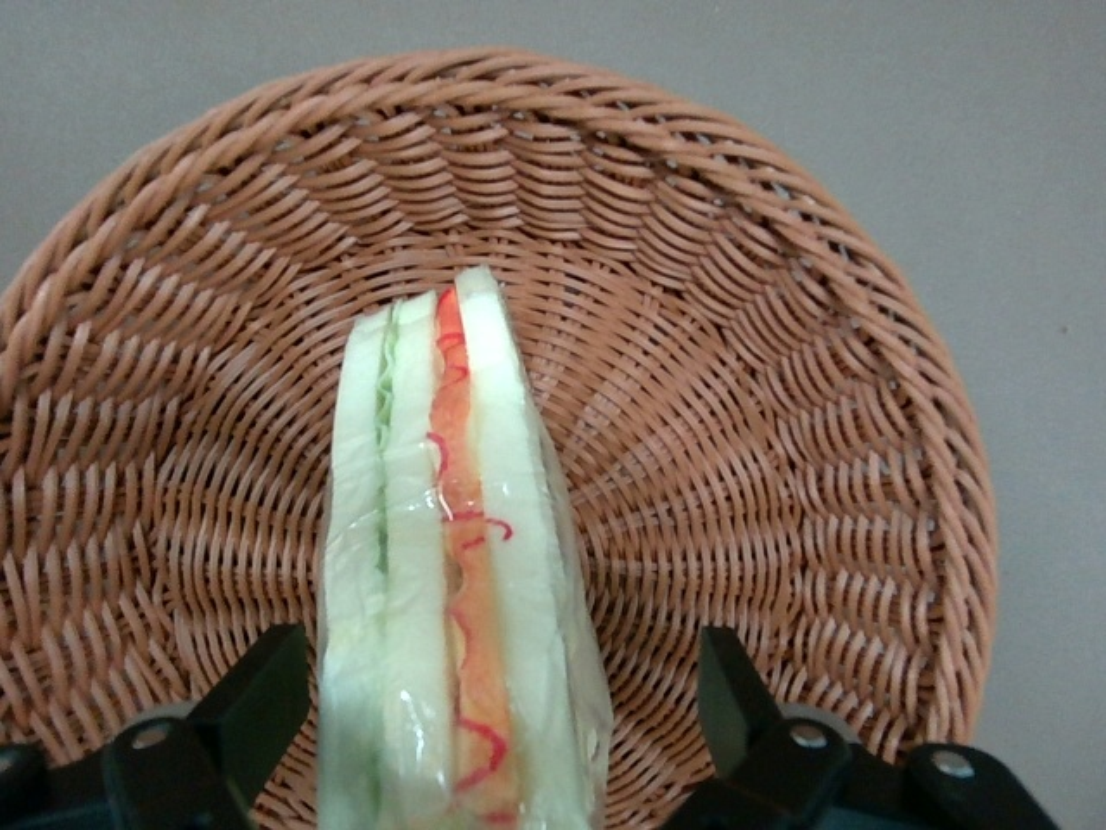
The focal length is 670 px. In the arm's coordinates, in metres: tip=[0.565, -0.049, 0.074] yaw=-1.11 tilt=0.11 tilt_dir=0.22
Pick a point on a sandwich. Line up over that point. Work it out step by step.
Sandwich: at (453, 571)
Where the gripper would land: (508, 638)
Error right in the picture ≈ -0.009 m
Error up in the picture ≈ 0.025 m
Picture right, in the arm's axes = (cos(yaw), sin(yaw)) = (cos(-1.11), sin(-1.11)) = (0.445, -0.896)
Picture up, in the arm's axes = (-sin(yaw), cos(yaw)) = (0.896, 0.445)
Move = error right × picture right + error up × picture up = -0.009 × (0.445, -0.896) + 0.025 × (0.896, 0.445) = (0.018, 0.019) m
New position = tip + move = (0.565, -0.049) + (0.018, 0.019) = (0.583, -0.030) m
Distance to move = √(0.018² + 0.019²) = 0.026 m
Already lined up (within 0.02 m)? 0.026 ≥ 0.02, so no
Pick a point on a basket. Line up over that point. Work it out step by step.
Basket: at (759, 346)
Where the gripper would land: (508, 638)
Error right in the picture ≈ 0.079 m
Error up in the picture ≈ 0.073 m
Picture right, in the arm's axes = (cos(yaw), sin(yaw)) = (cos(-1.11), sin(-1.11)) = (0.445, -0.896)
Picture up, in the arm's axes = (-sin(yaw), cos(yaw)) = (0.896, 0.445)
Move = error right × picture right + error up × picture up = 0.079 × (0.445, -0.896) + 0.073 × (0.896, 0.445) = (0.101, -0.038) m
New position = tip + move = (0.565, -0.049) + (0.101, -0.038) = (0.666, -0.087) m
Distance to move = √(0.101² + (-0.038)²) = 0.108 m
Already lined up (within 0.02 m)? 0.108 ≥ 0.02, so no
